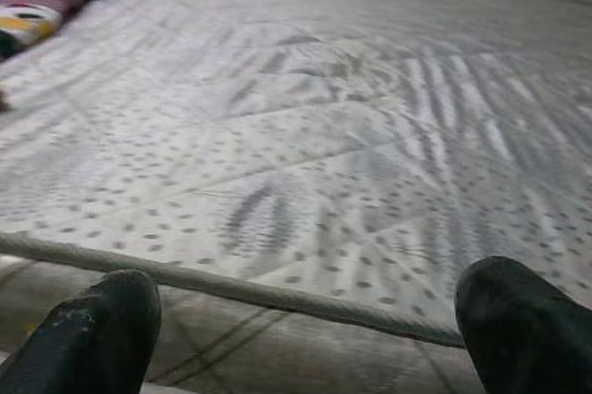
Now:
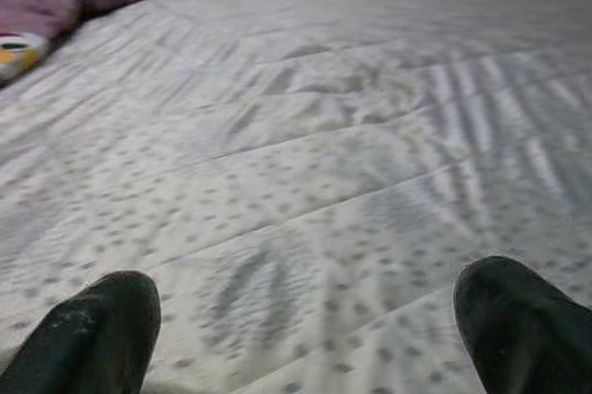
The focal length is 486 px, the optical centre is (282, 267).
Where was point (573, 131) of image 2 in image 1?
[524, 117]
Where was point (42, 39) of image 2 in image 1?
[55, 13]
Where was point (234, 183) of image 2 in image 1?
[238, 138]
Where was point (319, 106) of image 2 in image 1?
[309, 85]
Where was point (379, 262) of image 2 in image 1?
[361, 199]
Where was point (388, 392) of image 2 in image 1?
[369, 285]
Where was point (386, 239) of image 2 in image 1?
[366, 184]
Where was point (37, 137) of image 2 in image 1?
[59, 94]
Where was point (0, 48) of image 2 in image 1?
[18, 17]
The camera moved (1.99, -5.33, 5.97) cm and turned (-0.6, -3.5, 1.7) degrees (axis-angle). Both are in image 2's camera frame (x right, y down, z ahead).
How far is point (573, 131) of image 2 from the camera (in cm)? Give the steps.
Same point in image 1: (524, 117)
Lens distortion: small
Corrected for the turn = (524, 117) rotated by (0.6, 3.5, -1.7) degrees = (558, 98)
Disparity in y = 98 - 131 = -33 px
Pixels from centre = 98 - 267 = -169 px
Depth = (focal length · move down - pixels from centre · move ahead) / disparity = (486 · (-5.33) - (-169) · 5.97) / (-33) = (-2590.38 - (-1008.93)) / (-33) = -1581.45 / (-33) = 47.9 cm
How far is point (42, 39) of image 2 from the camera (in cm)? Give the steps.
Same point in image 1: (55, 13)
Lens distortion: small
Corrected for the turn = (55, 13) rotated by (0.6, 3.5, -1.7) degrees = (82, 20)
Disparity in x = 82 - 42 = 40 px
Pixels from centre = 82 - 282 = -200 px
Depth = (focal length · move right - pixels from centre · move ahead) / disparity = (486 · 1.99 - (-200) · 5.97) / 40 = (967.14 - (-1194)) / 40 = 2161.14 / 40 = 54.0 cm
